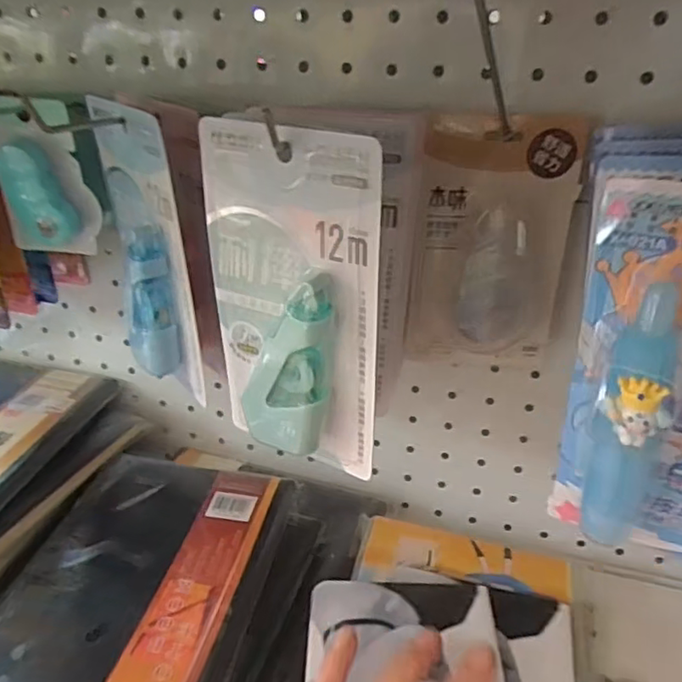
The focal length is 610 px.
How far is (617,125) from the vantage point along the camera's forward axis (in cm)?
29.9

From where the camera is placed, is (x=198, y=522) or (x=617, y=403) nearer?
(x=617, y=403)

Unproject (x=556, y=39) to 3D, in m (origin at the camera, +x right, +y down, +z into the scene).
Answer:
(0.104, -0.146, 0.293)

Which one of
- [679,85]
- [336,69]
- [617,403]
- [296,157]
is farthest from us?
[336,69]

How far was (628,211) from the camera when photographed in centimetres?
20.6

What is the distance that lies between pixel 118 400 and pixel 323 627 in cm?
25.2

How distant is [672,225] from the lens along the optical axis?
201 mm

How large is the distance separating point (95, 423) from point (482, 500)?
0.293m

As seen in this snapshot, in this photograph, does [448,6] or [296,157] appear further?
[448,6]

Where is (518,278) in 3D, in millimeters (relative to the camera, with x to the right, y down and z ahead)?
(96, -34, 327)

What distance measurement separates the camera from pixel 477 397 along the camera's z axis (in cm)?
40.3

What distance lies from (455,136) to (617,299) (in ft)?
0.414

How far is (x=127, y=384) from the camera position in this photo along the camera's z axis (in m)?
0.486

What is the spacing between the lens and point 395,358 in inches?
13.26

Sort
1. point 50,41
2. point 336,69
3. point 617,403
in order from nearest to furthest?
1. point 617,403
2. point 336,69
3. point 50,41

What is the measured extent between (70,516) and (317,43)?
0.324 m

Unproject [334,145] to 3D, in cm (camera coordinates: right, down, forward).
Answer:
(-0.2, -7.1, 22.0)

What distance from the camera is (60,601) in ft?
1.059

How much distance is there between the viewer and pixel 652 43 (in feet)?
0.926

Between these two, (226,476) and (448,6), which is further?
(226,476)

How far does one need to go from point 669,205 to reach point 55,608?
0.339 metres

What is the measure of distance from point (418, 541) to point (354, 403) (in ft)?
0.530

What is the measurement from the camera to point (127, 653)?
0.299 meters
